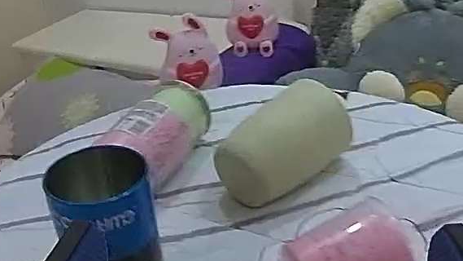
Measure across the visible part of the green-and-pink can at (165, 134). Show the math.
Real size ≈ 6.3 cm
Opposite edges: (136, 105), (187, 156)
Size in the image = √((187 − 136)² + (156 − 105)²) = 72 px
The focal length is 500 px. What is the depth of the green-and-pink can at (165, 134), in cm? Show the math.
Distance = focal length × real size / size in the image = 500 × 6.3 / 72 = 43.8 cm
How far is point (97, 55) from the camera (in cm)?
140.8
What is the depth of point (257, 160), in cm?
37.2
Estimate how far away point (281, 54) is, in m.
1.038
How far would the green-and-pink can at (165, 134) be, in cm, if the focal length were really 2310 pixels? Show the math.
Distance = focal length × real size / size in the image = 2310 × 6.3 / 72 = 202.1 cm
